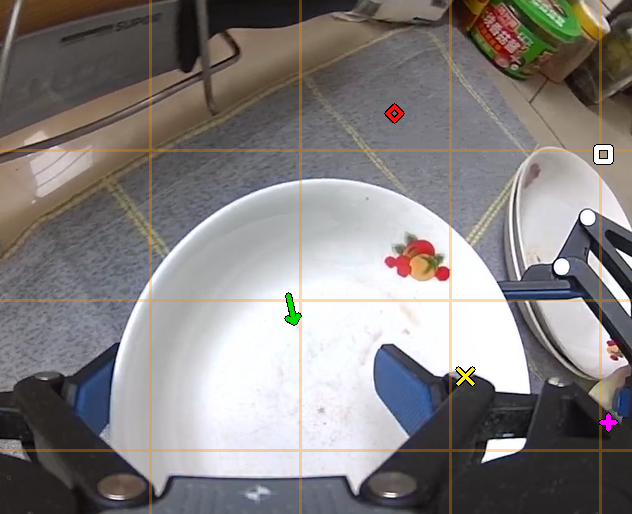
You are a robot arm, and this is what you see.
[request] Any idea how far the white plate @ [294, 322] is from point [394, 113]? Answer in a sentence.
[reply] They're about 20.8 cm apart.
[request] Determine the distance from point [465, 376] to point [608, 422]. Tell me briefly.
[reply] About 3.8 cm, straight-line.
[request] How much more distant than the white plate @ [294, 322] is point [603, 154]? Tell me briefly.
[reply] Around 28.5 cm deeper.
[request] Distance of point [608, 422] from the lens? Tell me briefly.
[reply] Approximately 7.8 cm.
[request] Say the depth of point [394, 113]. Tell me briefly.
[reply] Close to 31.8 cm.
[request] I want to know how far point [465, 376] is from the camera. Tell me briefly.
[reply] Maybe 10.6 cm.
